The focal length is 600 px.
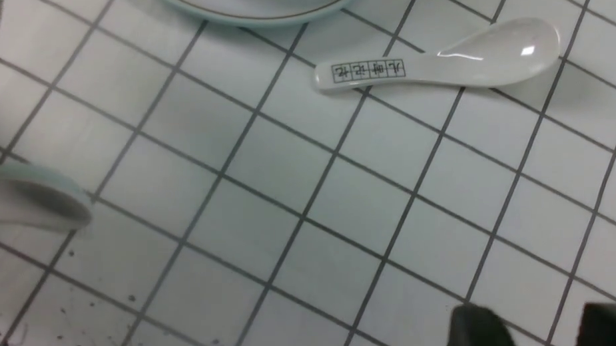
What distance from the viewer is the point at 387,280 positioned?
31.1 centimetres

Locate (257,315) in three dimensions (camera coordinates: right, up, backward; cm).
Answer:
(-2.5, -7.0, -29.7)

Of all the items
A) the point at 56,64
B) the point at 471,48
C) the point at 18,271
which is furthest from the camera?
the point at 471,48

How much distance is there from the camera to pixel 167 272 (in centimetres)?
29.6

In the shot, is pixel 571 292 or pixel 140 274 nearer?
pixel 140 274

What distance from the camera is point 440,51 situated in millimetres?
345

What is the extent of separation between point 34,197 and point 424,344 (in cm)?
20.2

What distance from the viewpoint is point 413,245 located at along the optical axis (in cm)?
31.8

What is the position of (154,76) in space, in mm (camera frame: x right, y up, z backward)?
(-81, 51, -323)

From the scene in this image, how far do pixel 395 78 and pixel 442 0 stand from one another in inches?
2.60

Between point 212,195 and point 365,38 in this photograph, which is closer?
point 212,195

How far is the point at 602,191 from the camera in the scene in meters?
0.34

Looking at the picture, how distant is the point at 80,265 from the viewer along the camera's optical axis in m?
0.29

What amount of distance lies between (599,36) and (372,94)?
152 millimetres

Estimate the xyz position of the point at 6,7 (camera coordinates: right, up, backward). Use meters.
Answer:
(-0.157, 0.086, -0.321)

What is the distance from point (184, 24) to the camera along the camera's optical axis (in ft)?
1.09

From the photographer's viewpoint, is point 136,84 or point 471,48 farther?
point 471,48

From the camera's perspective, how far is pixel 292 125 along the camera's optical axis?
327 millimetres

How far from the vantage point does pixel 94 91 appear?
31.6cm

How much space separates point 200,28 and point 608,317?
0.28 m

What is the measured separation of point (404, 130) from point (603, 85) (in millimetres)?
130

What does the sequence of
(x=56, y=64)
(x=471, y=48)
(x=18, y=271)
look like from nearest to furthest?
1. (x=18, y=271)
2. (x=56, y=64)
3. (x=471, y=48)

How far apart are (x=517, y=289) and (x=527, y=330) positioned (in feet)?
0.07
